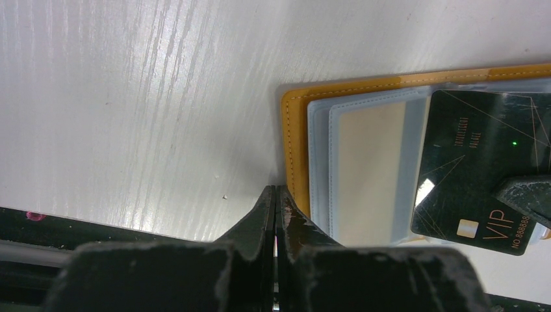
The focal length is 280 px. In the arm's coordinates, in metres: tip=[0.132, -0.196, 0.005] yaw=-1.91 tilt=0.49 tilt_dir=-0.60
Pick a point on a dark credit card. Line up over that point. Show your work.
Dark credit card: pixel (486, 145)
Going straight down, the gripper lands at: (275, 190)
Gap right in the picture ≈ 0.099 m
Gap up in the picture ≈ 0.027 m
Picture right, in the arm's axes = (cos(yaw), sin(yaw)) = (cos(-1.91), sin(-1.91)) = (-0.333, -0.943)
Picture up, in the arm's axes = (-sin(yaw), cos(yaw)) = (0.943, -0.333)
Move = gap right × picture right + gap up × picture up = 0.099 × (-0.333, -0.943) + 0.027 × (0.943, -0.333) = (-0.008, -0.102) m
Target = tip + move = (0.132, -0.196) + (-0.008, -0.102) = (0.124, -0.298) m
Distance to move = √((-0.008)² + (-0.102)²) = 0.102 m
Lined up before the move (within 0.02 m)? 0.102 ≥ 0.02, so no
